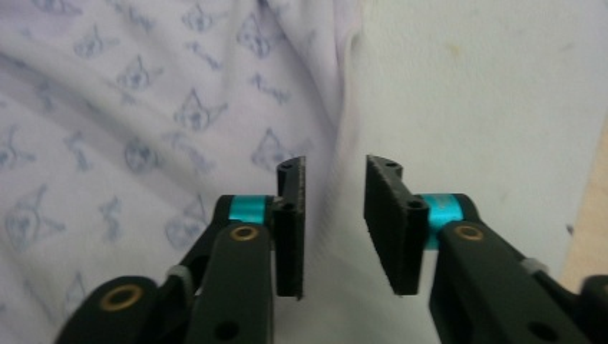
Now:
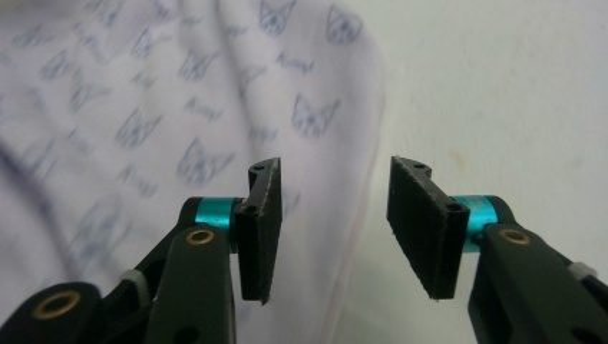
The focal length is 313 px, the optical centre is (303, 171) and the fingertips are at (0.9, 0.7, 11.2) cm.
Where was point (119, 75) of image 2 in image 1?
[118, 16]
